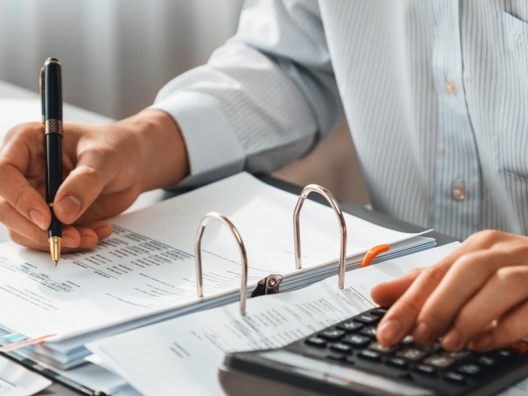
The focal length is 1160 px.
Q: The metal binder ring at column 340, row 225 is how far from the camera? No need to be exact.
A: approx. 0.65 meters
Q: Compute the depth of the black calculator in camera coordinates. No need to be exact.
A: approx. 0.54 meters
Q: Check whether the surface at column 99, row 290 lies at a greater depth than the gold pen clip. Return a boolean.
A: false
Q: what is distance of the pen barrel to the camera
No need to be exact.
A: approx. 0.73 meters
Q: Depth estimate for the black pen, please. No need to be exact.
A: approx. 0.74 meters
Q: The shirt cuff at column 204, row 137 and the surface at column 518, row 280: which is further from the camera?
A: the shirt cuff at column 204, row 137
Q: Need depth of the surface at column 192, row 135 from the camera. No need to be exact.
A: approx. 0.85 meters
